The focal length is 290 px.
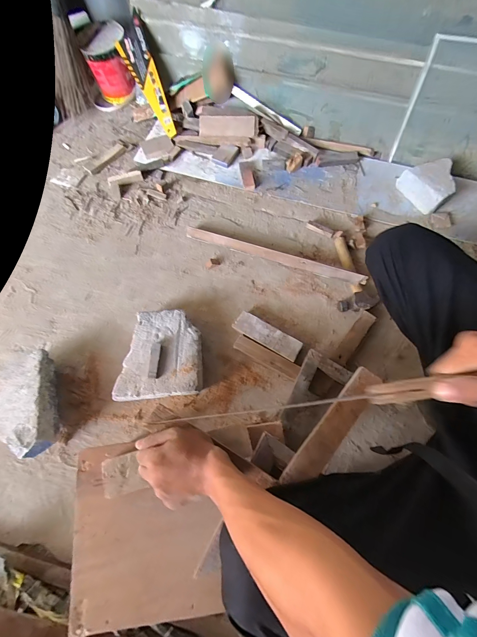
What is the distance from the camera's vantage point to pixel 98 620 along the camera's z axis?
383mm

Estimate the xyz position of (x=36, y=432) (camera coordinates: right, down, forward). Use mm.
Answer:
(-405, 229, 579)

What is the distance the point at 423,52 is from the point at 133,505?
1250mm

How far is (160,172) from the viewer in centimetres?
90.8

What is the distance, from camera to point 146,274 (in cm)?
81.0

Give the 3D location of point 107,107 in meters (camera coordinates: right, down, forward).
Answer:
(-0.459, -0.742, 1.015)

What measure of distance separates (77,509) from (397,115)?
3.952ft

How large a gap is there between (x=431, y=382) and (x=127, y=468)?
40.8 cm

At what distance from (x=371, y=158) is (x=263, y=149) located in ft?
1.131

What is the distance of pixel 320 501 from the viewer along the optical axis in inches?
12.69

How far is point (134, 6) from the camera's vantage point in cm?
84.6

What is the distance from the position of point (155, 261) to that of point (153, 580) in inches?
26.79

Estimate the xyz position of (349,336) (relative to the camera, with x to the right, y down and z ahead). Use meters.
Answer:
(0.273, 0.043, 0.707)

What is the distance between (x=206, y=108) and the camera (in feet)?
2.962

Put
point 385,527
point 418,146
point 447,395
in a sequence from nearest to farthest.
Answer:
1. point 447,395
2. point 385,527
3. point 418,146

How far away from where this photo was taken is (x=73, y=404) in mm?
687

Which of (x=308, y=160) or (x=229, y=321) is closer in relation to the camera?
(x=229, y=321)

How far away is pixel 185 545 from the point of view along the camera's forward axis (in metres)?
0.409

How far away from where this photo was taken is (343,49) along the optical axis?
0.802 m

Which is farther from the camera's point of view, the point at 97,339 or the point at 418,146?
the point at 418,146

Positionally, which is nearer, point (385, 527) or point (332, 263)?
point (385, 527)

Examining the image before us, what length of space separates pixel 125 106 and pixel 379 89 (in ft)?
2.715

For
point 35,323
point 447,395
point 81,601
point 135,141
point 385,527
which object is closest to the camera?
point 447,395
